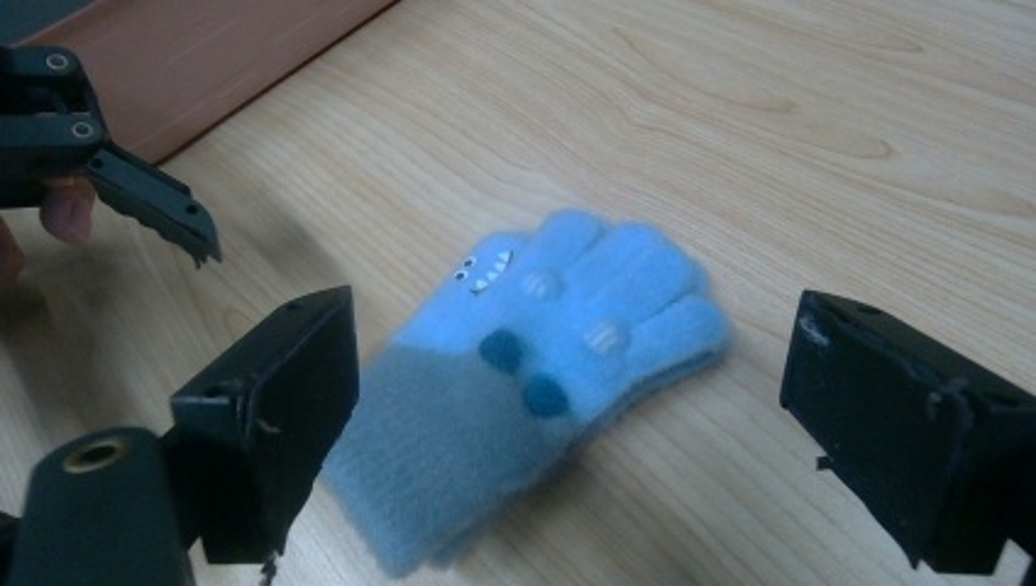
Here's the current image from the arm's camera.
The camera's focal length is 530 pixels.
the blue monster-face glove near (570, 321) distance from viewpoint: 0.173 metres.
